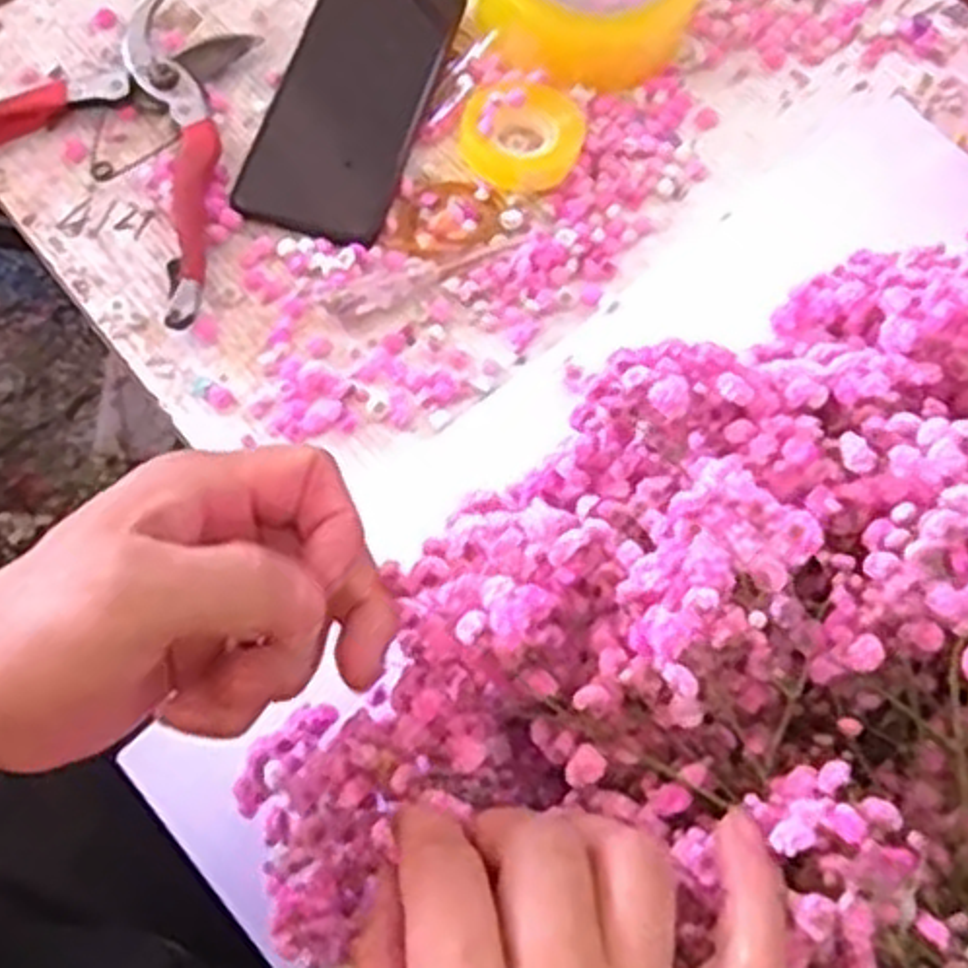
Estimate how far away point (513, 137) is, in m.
0.593
